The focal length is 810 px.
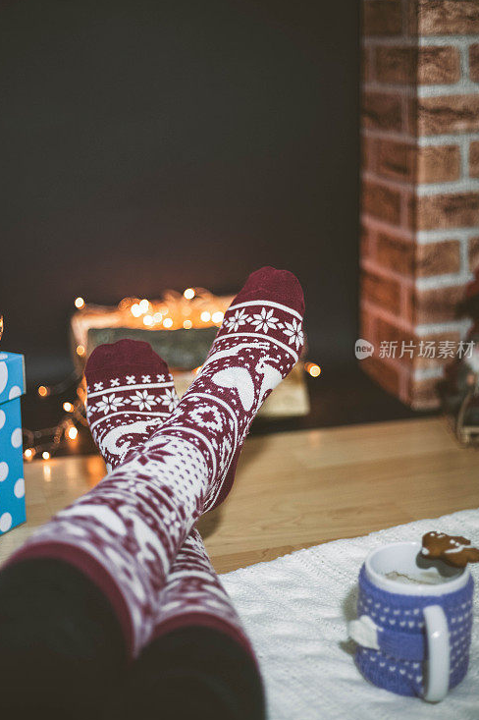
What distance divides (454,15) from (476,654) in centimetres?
108

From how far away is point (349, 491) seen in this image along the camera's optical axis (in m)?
1.20

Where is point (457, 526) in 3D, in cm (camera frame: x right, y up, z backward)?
(29, -22, -107)

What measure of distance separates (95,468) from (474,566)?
2.02 ft

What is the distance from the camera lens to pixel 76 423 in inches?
58.3

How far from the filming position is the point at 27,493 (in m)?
1.22

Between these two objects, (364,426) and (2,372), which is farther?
(364,426)

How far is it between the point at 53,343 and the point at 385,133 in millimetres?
797

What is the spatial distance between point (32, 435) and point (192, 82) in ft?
2.50

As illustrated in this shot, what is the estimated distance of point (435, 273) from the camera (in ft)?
4.93

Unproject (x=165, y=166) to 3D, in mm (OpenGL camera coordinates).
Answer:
(-151, 395, -1653)

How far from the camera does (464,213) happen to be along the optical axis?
1.50 metres

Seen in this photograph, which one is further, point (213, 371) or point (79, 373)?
point (79, 373)

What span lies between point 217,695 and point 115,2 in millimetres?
1361

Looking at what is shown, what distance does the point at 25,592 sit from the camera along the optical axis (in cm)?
55

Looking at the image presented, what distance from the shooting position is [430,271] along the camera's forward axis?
1.50 meters

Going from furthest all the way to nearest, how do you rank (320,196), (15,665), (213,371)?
(320,196)
(213,371)
(15,665)

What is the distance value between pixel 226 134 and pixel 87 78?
29cm

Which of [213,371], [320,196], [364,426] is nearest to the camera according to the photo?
[213,371]

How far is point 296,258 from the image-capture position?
1.76 meters

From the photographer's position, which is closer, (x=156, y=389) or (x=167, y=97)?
(x=156, y=389)

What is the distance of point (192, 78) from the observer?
1612 millimetres

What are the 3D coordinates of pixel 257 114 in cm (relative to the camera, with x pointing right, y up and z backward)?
(4, 50, -166)
